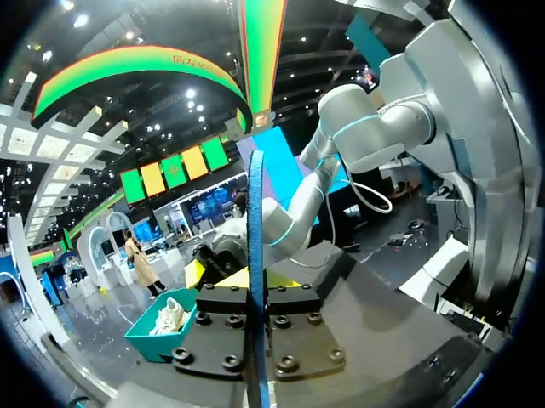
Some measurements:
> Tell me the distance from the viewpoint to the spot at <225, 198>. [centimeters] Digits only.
620.9
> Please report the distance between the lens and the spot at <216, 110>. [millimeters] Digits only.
5371
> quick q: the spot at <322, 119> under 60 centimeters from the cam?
Yes
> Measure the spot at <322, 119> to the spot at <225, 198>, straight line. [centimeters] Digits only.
606.6
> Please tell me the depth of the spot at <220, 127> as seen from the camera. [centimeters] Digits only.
635.6
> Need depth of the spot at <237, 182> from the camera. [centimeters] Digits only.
623.4
